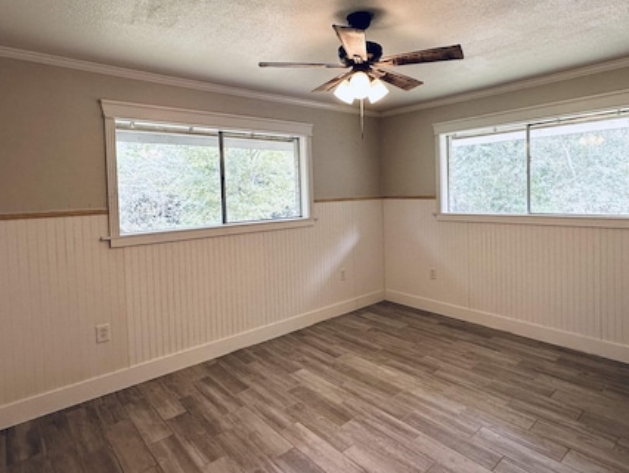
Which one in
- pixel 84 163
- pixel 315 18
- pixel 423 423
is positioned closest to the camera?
pixel 315 18

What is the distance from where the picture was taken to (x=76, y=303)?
2.95 metres

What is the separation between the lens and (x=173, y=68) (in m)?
2.98

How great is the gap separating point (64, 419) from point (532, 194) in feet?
13.4

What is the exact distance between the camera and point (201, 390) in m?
3.05

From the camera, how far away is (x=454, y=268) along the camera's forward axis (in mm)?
4139

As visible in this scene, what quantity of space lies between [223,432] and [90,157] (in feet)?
6.89

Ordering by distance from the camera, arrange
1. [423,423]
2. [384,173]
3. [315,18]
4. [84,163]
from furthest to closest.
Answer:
[384,173], [84,163], [423,423], [315,18]

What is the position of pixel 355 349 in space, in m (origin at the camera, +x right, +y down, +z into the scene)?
(0.39, 1.00, 3.56)

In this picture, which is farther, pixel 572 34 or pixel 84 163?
pixel 84 163

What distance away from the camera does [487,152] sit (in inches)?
149

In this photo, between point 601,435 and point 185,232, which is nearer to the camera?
point 601,435

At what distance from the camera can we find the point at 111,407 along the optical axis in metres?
2.92

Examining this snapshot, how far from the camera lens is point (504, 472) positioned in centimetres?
198

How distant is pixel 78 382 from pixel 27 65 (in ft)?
7.20

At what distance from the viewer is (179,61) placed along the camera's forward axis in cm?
281

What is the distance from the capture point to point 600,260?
119 inches

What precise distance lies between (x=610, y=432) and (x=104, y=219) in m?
3.59

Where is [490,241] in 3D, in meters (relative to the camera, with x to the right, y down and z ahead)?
(1.81, 0.04, 3.78)

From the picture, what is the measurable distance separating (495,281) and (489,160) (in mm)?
1242

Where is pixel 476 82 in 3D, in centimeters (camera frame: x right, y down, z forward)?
(151, -144, 332)

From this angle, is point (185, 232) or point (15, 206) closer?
point (15, 206)

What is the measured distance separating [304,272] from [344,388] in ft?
4.91
